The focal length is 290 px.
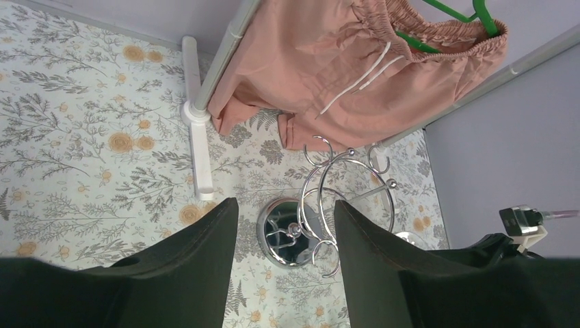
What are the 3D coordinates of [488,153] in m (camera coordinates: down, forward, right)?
(-0.040, 0.855, 0.579)

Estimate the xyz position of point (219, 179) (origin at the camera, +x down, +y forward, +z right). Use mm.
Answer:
(25, 596, -145)

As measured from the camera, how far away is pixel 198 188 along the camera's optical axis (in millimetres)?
550

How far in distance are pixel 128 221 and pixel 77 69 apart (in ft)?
0.997

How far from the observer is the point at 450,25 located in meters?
0.432

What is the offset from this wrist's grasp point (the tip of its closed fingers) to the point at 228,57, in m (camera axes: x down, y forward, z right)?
(-0.186, 0.296, -0.094)

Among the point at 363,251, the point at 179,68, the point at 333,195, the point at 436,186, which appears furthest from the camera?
the point at 436,186

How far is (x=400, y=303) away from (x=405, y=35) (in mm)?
460

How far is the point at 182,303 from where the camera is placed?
7.3 centimetres

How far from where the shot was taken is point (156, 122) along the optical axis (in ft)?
1.889

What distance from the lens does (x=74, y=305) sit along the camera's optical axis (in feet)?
0.136

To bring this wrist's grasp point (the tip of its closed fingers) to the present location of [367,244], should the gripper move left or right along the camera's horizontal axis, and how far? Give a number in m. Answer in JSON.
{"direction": "right", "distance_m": 0.025}

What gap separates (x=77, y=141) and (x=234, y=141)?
281 millimetres

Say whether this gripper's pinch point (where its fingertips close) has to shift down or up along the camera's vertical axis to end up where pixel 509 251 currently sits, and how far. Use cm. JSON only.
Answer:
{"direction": "down", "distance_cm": 9.5}

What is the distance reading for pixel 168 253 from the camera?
7.9cm

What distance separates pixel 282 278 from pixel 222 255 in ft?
1.662

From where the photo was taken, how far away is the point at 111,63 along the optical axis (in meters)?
0.574

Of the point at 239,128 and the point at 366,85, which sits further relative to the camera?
the point at 239,128

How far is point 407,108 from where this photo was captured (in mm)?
586

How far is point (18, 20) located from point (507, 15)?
0.985m

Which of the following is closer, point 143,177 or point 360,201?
point 143,177

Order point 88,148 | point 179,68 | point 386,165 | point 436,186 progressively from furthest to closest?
1. point 436,186
2. point 386,165
3. point 179,68
4. point 88,148

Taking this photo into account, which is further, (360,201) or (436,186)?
(436,186)

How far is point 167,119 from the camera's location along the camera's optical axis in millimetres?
588

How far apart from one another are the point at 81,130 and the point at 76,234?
0.179 meters

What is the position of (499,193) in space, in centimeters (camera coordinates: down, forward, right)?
(7.3, 81.6, 58.4)

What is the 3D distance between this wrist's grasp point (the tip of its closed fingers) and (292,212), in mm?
487
